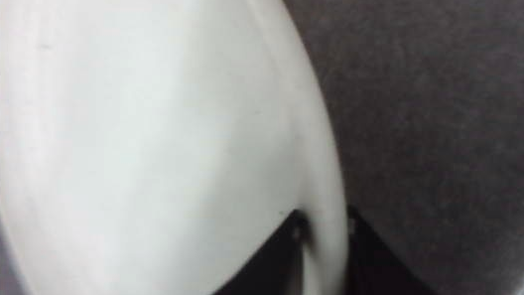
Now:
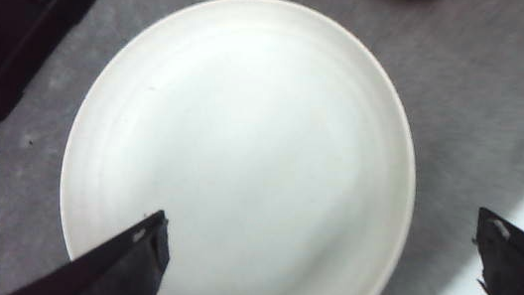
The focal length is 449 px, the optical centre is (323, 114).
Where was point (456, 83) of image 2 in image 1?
out of view
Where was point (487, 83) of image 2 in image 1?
out of view
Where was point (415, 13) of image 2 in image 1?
out of view
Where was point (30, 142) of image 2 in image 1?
out of view
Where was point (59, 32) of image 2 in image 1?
out of view
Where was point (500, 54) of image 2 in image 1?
out of view
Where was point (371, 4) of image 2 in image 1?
out of view
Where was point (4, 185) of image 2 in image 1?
out of view
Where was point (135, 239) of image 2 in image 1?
on the gripper
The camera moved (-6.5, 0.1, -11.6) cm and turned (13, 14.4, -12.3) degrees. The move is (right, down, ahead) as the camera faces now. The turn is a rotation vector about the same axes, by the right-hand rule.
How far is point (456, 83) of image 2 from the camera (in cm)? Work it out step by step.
Same point in image 1: out of view, so can't triangulate
Depth ≈ 25.8 cm
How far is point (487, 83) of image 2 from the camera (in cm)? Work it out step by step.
Same point in image 1: out of view, so can't triangulate
Depth ≈ 25.5 cm
